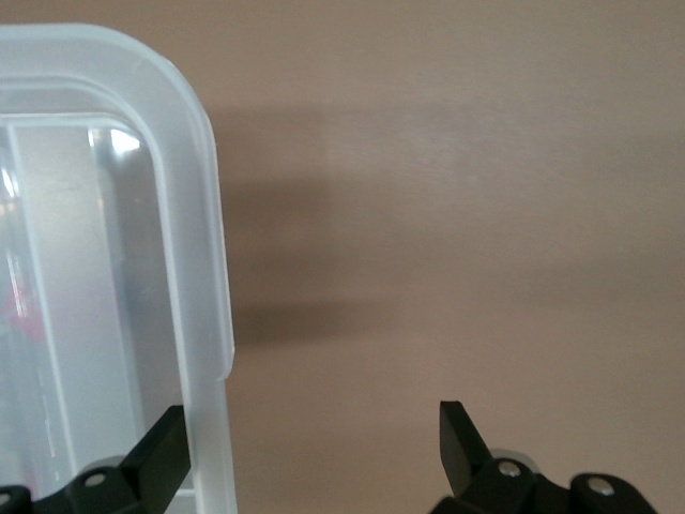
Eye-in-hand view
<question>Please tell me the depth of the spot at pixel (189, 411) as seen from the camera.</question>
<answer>~14.0 cm</answer>
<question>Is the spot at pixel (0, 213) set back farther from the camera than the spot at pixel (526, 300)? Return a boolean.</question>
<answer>false</answer>
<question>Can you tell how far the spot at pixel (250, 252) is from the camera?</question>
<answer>~30.5 cm</answer>
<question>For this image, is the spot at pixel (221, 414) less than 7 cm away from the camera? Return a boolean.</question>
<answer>false</answer>
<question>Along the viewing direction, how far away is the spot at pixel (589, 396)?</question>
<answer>~33.0 cm</answer>
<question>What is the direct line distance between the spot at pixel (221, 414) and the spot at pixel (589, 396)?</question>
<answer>~30.9 cm</answer>
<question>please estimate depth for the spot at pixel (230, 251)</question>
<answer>~30.4 cm</answer>
